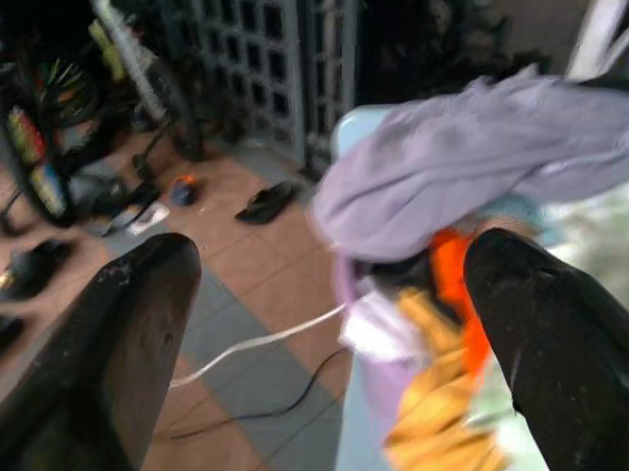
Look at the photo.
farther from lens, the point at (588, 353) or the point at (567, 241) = The point at (567, 241)
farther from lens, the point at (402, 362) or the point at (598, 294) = The point at (402, 362)
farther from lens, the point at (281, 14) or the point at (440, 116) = The point at (281, 14)
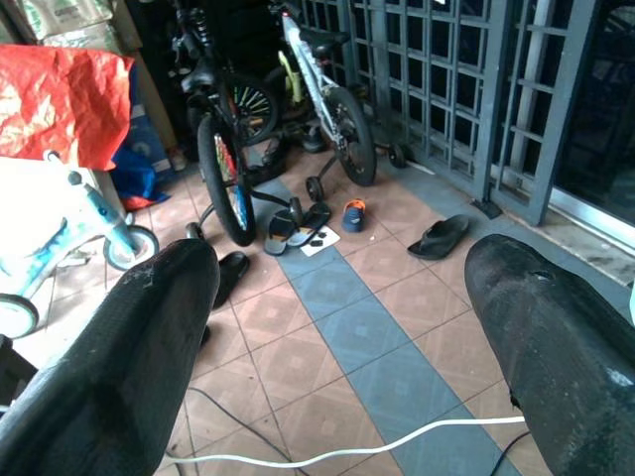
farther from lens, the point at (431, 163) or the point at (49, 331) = The point at (431, 163)
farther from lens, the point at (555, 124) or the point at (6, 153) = The point at (6, 153)
